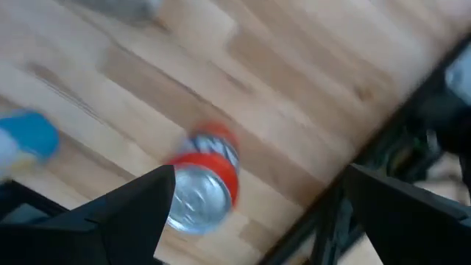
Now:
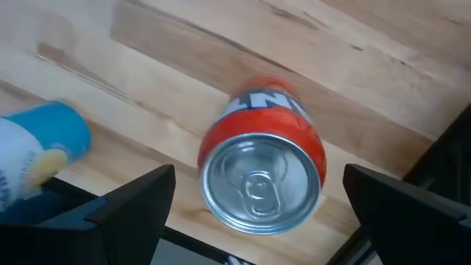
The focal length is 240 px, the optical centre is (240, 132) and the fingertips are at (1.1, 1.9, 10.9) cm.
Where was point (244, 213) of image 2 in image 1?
[181, 217]
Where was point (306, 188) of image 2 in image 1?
[223, 204]
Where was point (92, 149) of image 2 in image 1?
[54, 156]
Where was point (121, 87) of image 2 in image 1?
[96, 108]
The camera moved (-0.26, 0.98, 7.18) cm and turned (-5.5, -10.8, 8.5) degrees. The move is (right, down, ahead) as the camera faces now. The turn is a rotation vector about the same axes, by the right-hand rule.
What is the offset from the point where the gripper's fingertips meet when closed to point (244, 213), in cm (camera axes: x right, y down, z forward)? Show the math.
Same point in image 1: (181, 217)
Lens distortion: small, but the point shifts too little to triangulate reliably
Depth by eye: about 11.5 cm
Right of the camera = (x - centre x) * depth / focal length = (244 - 240) * 11.5 / 240 = 0.2 cm
Down from the camera = (y - centre y) * depth / focal length = (213 - 132) * 11.5 / 240 = 3.9 cm
From the fingertips = (right, down, depth) - fingertips = (0.2, 3.9, 11.5) - (1.1, 1.9, 10.9) = (-0.9, 2.0, 0.6) cm
Is that point where the fingertips would close? no
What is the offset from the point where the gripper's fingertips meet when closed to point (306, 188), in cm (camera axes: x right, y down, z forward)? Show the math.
Same point in image 1: (223, 204)
Lens distortion: small
Corrected for the turn = (223, 204) rotated by (5.5, 10.8, -8.5) degrees = (277, 178)
Parallax in x = 277 - 306 = -29 px
Pixels from centre = 277 - 240 = 37 px
Depth = (focal length * move right - pixels from centre * move ahead) / parallax = (240 * (-0.26) - 37 * 7.18) / (-29) = (-62.4 - 265.66) / (-29) = -328.06 / (-29) = 11.3 cm
Right of the camera = (x - centre x) * depth / focal length = (306 - 240) * 11.3 / 240 = 3.1 cm
Down from the camera = (y - centre y) * depth / focal length = (188 - 132) * 11.3 / 240 = 2.6 cm
From the fingertips = (right, down, depth) - fingertips = (3.1, 2.6, 11.3) - (1.1, 1.9, 10.9) = (2.0, 0.7, 0.4) cm
Is that point where the fingertips would close? maybe
